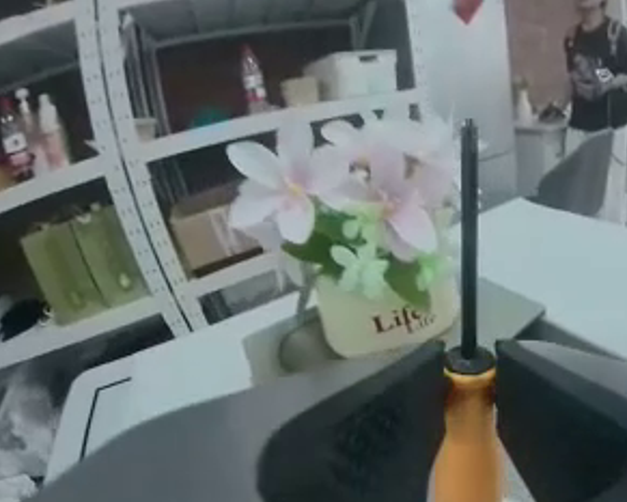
- Please tell me the depth of the spot at <201, 225> as seen from the camera. A rough figure will do. Tell me briefly.
- About 1030 mm from the camera.
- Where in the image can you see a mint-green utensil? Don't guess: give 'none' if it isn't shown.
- none
- What is the distance between the camera and the spot at <391, 255>? A rough figure will do. Tell me briefly.
- Around 191 mm.
- At which pixel can you see the screwdriver, and how far away, in mm? Don't guess: give 'none' if it isn't shown.
- <464, 447>, 108 mm
